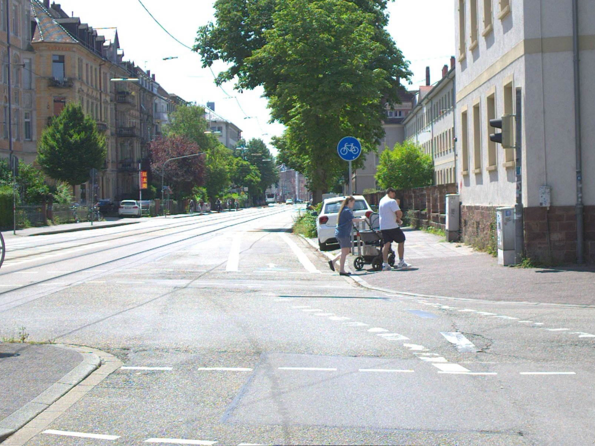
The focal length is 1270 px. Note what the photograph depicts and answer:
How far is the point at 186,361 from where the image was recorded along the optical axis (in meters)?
11.7

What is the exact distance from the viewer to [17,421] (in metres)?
8.57

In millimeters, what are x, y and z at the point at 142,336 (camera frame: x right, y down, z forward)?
(-1647, 1199, 13601)

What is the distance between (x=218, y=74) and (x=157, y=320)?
200ft

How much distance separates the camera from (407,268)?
1028 inches

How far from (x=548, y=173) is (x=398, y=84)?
35923 mm

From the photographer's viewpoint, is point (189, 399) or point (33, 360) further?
point (33, 360)

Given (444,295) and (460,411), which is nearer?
(460,411)

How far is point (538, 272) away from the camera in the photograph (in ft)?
72.9

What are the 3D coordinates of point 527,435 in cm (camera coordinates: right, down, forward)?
(152, 140, 844)

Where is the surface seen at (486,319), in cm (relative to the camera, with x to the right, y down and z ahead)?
(234, 119, 1574)

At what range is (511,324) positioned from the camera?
15.1 metres

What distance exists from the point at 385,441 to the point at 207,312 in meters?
8.76

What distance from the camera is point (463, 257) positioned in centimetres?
2763

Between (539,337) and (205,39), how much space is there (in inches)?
1922

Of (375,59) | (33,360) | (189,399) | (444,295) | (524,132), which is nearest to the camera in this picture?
(189,399)

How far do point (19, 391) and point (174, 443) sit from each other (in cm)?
228

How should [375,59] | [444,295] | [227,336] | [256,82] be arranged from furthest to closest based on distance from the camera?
[256,82] → [375,59] → [444,295] → [227,336]

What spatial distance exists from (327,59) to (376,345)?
39623mm

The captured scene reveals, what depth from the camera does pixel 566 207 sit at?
22.9 meters

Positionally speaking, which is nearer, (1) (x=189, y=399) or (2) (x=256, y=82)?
(1) (x=189, y=399)

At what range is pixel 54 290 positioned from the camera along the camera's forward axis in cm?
2079

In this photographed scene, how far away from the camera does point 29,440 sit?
26.5 feet
